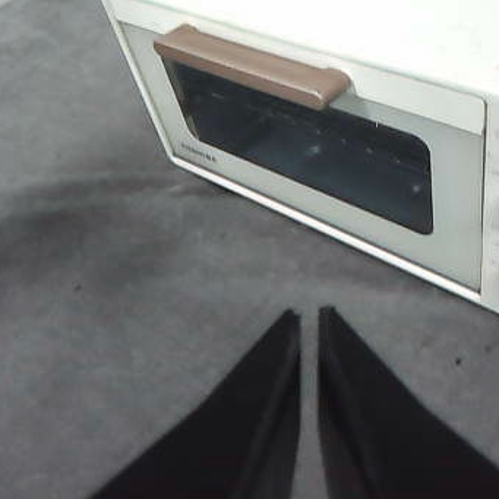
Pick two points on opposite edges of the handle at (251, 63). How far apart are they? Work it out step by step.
Physical span ≈ 2.3 cm
Endpoints: (245, 85), (255, 50)
Span in the image = √((255 - 245)² + (85 - 50)²) = 36 px
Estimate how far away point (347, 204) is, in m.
0.47
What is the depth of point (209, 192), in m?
0.59
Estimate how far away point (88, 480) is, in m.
0.42
